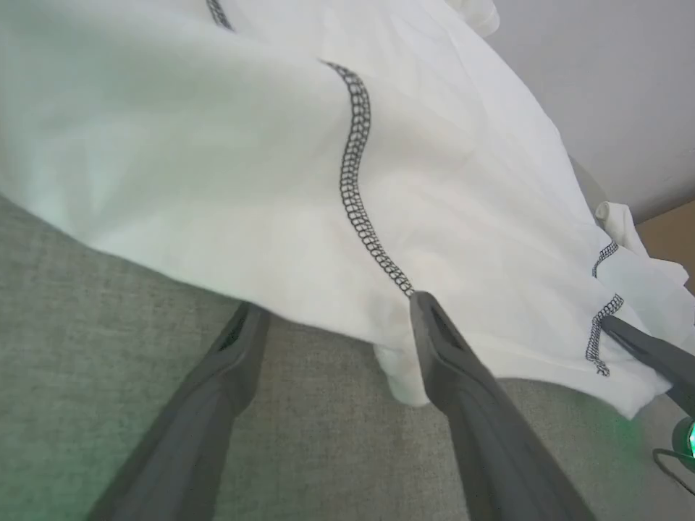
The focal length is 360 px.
Q1. Who's closer to the camera, the surface at 393,488 or the surface at 507,258? Tell me briefly.
A1. It looks like the surface at 393,488 is nearer.

Q2. Give me the depth of the surface at 504,422. (in centimeters) Tell me briefly.
A2. It's about 6.4 centimeters away.

Q3. Estimate the camera's range to the surface at 415,216. (in centimeters) Tell me briefly.
A3. That's 15.5 centimeters.

Q4. Distance of the surface at 334,53 from camera < 37 centimeters?
A4. yep

Q5. Now find how far the surface at 334,53 is from the surface at 504,422. (in centimeters) Tell me briefly.
A5. 18.2 centimeters or so.

